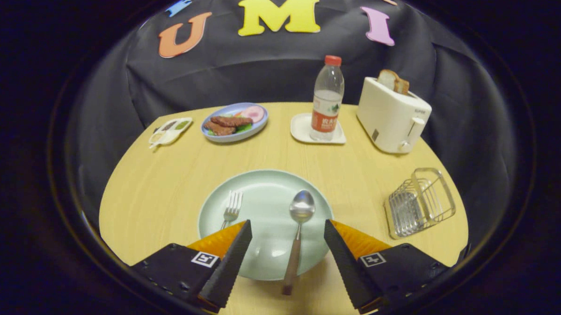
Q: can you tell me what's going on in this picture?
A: a two-fingered gripper is over a light wood table set with a plate, cutlery, a dish of food, a bottle, a toaster and a wire basket, with colorful letters on a dark cloth behind.
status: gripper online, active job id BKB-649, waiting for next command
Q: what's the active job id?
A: BKB-649
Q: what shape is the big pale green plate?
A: it's round.
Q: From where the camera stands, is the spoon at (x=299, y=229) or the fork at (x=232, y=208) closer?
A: spoon
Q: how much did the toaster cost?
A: can't tell from a photo
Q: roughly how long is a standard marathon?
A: about 42.2 km
